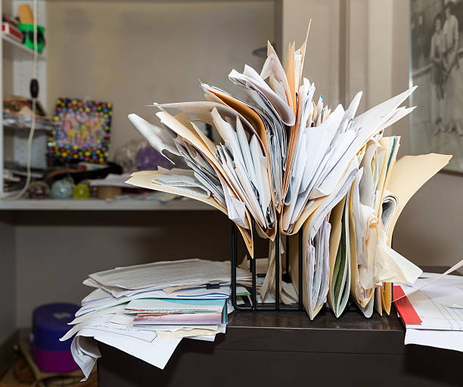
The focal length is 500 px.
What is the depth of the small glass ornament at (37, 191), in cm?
210.1
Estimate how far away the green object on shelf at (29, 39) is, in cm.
221.0
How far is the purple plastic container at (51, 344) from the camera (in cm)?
199.3
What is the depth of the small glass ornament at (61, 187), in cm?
209.8
